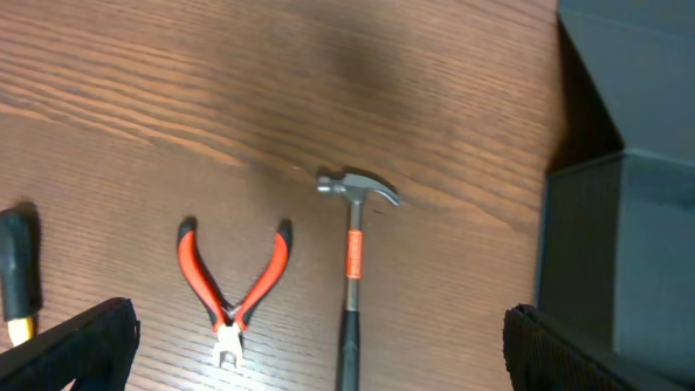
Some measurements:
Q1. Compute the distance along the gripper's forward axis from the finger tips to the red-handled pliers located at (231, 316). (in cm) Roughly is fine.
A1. 14 cm

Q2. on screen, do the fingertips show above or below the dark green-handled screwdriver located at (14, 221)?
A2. below

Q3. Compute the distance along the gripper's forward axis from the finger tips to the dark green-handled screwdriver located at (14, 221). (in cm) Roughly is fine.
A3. 15 cm

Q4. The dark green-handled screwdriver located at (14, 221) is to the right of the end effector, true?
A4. no

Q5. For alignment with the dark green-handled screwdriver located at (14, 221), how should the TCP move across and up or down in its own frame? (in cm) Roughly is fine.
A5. 22 cm left and 6 cm down

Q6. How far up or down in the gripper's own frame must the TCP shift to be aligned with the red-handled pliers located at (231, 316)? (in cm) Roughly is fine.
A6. 13 cm down

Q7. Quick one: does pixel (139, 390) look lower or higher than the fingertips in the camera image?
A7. lower

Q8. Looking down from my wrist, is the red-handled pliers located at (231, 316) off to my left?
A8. yes

